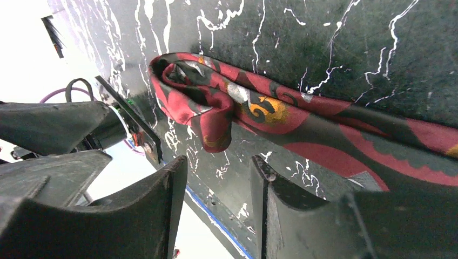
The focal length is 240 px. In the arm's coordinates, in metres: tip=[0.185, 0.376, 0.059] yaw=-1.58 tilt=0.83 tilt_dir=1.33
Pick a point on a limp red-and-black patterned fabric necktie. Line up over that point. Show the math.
Limp red-and-black patterned fabric necktie: at (355, 140)
Going straight down, the gripper lands at: (226, 153)
Gap right in the image: about 0.063 m
Gap up in the image: about 0.038 m
Image right, in the arm's axes = (cos(yaw), sin(yaw)) = (cos(-1.58), sin(-1.58)) = (-0.009, -1.000)
Image up, in the arm's axes = (-sin(yaw), cos(yaw)) = (1.000, -0.009)
Move = gap right * image right + gap up * image up = 0.063 * (-0.009, -1.000) + 0.038 * (1.000, -0.009) = (0.037, -0.063) m
New position = tip + move = (0.185, 0.376) + (0.037, -0.063) = (0.222, 0.313) m
Length of the move = sqrt(0.037^2 + (-0.063)^2) = 0.073 m
Lined up to begin with (within 0.02 m)? 0.073 >= 0.02, so no
